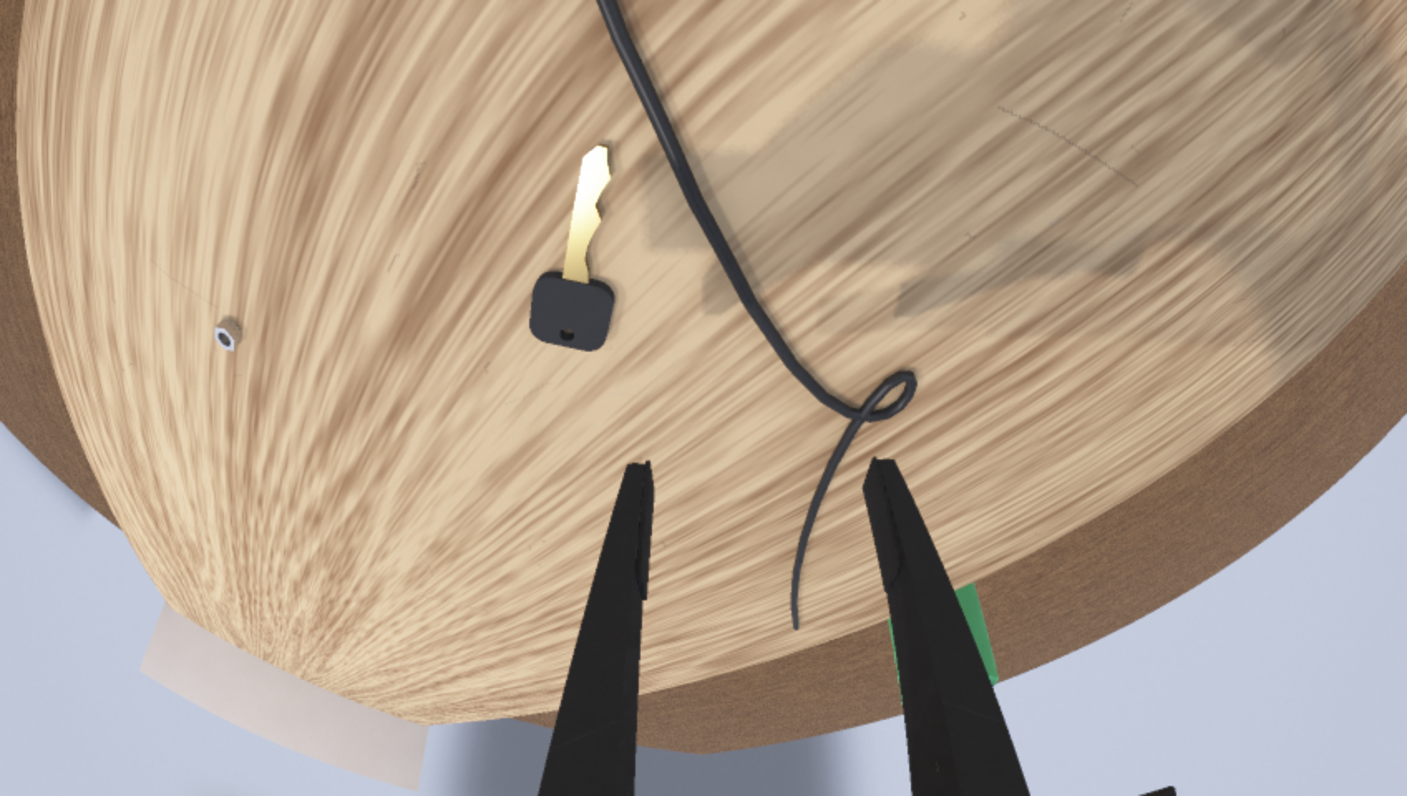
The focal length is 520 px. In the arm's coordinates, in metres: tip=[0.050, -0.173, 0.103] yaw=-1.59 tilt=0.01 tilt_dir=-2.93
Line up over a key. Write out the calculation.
Key: at (574, 286)
Going straight down, the gripper lands at: (748, 338)
Gap right in the picture ≈ -0.041 m
Gap up in the picture ≈ 0.019 m
Picture right, in the arm's axes = (cos(yaw), sin(yaw)) = (cos(-1.59), sin(-1.59)) = (-0.019, -1.000)
Picture up, in the arm's axes = (-sin(yaw), cos(yaw)) = (1.000, -0.019)
Move = gap right × picture right + gap up × picture up = -0.041 × (-0.019, -1.000) + 0.019 × (1.000, -0.019) = (0.020, 0.041) m
New position = tip + move = (0.050, -0.173) + (0.020, 0.041) = (0.070, -0.132) m
Length of the move = √(0.020² + 0.041²) = 0.046 m
Lined up before moving (within 0.02 m)? 0.046 ≥ 0.02, so no
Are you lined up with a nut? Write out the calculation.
Nut: at (228, 334)
Going straight down, the gripper lands at: (748, 338)
Gap right in the picture ≈ -0.169 m
Gap up in the picture ≈ 0.016 m
Picture right, in the arm's axes = (cos(yaw), sin(yaw)) = (cos(-1.59), sin(-1.59)) = (-0.019, -1.000)
Picture up, in the arm's axes = (-sin(yaw), cos(yaw)) = (1.000, -0.019)
Move = gap right × picture right + gap up × picture up = -0.169 × (-0.019, -1.000) + 0.016 × (1.000, -0.019) = (0.019, 0.169) m
New position = tip + move = (0.050, -0.173) + (0.019, 0.169) = (0.069, -0.004) m
Length of the move = √(0.019² + 0.169²) = 0.170 m
Lined up (within 0.02 m)? 0.170 ≥ 0.02, so no
